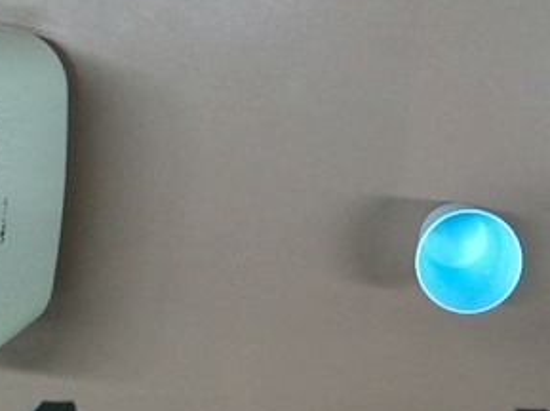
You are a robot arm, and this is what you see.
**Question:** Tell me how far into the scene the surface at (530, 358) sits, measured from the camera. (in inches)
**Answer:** 24.4

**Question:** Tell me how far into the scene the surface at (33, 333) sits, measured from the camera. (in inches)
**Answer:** 26.3

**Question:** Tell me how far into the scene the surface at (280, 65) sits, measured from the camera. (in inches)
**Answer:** 23.6

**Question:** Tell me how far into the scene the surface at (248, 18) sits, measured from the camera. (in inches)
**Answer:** 23.4

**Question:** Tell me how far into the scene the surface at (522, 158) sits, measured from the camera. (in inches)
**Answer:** 23.2

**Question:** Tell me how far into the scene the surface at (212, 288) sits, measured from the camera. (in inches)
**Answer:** 25.3

